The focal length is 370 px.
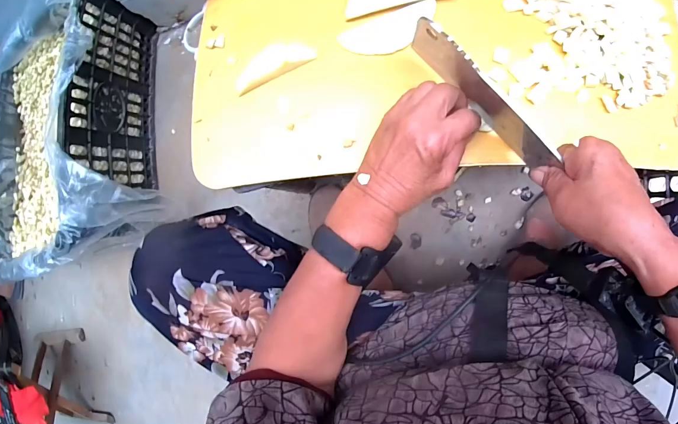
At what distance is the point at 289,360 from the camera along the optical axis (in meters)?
0.283

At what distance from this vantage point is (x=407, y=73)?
13.47 inches

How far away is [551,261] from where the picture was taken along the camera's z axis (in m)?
0.399

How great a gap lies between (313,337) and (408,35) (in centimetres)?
29.5

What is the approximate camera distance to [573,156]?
0.214m

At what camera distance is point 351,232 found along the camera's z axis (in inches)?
11.98

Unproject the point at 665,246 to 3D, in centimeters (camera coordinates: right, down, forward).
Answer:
(19.9, 1.6, 15.9)

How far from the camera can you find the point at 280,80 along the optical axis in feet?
1.180

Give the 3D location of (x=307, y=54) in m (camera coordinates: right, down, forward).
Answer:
(-0.042, -0.159, 0.352)

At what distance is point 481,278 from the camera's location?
13.36 inches

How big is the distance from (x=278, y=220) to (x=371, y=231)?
1.334 ft

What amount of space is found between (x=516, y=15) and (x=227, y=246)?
1.240 ft

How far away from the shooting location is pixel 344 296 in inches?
12.02

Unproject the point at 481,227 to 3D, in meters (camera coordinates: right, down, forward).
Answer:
(0.259, 0.026, 0.631)

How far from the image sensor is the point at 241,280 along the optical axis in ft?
1.089

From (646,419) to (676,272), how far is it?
11.8 cm

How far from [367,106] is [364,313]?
0.212m

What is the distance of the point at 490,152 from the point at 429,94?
97 millimetres
